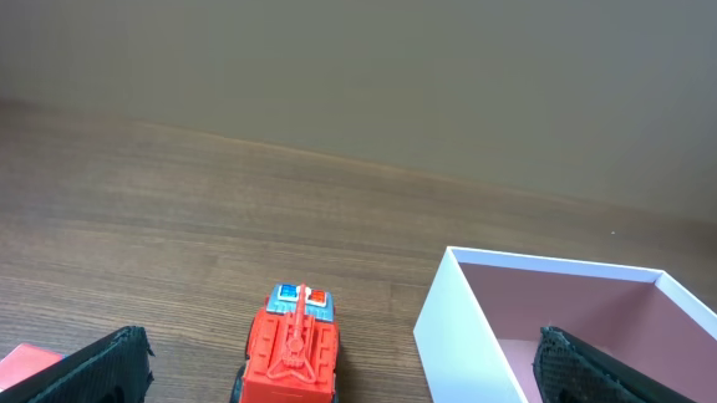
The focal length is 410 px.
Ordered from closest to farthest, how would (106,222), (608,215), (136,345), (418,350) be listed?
(136,345)
(418,350)
(106,222)
(608,215)

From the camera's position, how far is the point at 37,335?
0.261 meters

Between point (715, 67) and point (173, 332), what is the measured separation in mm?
754

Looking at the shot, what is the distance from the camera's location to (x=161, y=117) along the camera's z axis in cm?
58.2

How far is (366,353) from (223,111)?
420 mm

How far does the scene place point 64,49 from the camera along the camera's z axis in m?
0.531

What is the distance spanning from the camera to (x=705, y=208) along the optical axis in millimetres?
703

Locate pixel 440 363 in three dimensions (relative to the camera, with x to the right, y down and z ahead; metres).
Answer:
(0.057, 0.113, 0.282)

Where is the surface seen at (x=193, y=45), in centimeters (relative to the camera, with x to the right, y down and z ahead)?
(-22.2, -21.0, 53.4)

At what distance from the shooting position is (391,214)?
1.641 ft

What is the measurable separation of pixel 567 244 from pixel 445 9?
1.121 feet

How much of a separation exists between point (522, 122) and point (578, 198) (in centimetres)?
17.1

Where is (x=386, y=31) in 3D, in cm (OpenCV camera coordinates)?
(3.7, -22.5, 53.7)

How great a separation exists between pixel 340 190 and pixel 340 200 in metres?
0.026

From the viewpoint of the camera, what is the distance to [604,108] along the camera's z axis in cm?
60.4

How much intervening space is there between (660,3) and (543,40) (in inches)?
5.88

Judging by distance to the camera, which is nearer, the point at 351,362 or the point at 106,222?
the point at 351,362

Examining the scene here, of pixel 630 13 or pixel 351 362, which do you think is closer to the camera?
pixel 351 362

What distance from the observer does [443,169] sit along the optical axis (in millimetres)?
643

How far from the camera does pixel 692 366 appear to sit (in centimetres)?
29.2

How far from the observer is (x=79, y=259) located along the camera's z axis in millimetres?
328

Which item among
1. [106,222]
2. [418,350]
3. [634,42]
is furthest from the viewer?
[634,42]

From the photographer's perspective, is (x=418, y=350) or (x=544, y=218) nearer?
(x=418, y=350)
